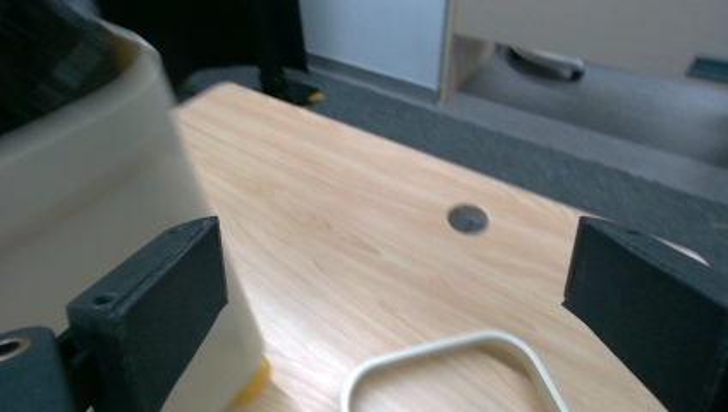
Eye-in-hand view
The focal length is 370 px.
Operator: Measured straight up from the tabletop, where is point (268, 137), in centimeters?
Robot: 0.0 cm
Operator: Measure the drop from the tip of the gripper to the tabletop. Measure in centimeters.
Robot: 26.7 cm
